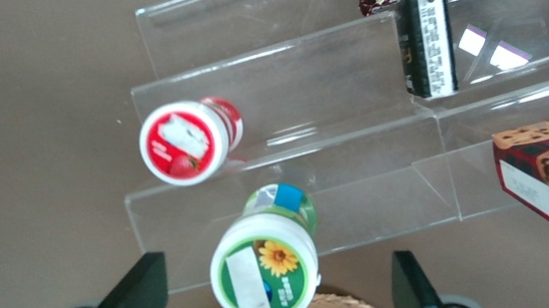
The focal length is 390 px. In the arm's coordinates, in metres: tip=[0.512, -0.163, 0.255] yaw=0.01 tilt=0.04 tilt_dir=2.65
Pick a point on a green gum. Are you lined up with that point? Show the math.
Green gum: at (266, 267)
Where the gripper would land: (290, 216)
Gap right in the picture ≈ -0.011 m
Gap up in the picture ≈ -0.022 m
Picture right, in the arm's axes = (cos(yaw), sin(yaw)) = (cos(0.01), sin(0.01)) = (1.000, 0.010)
Picture up, in the arm's axes = (-sin(yaw), cos(yaw)) = (-0.010, 1.000)
Move = gap right × picture right + gap up × picture up = -0.011 × (1.000, 0.010) + (-0.022) × (-0.010, 1.000) = (-0.011, -0.022) m
Target = tip + move = (0.512, -0.163) + (-0.011, -0.022) = (0.501, -0.185) m
Distance to move = √((-0.011)² + (-0.022)²) = 0.025 m
Lined up (within 0.02 m)? 0.025 ≥ 0.02, so no
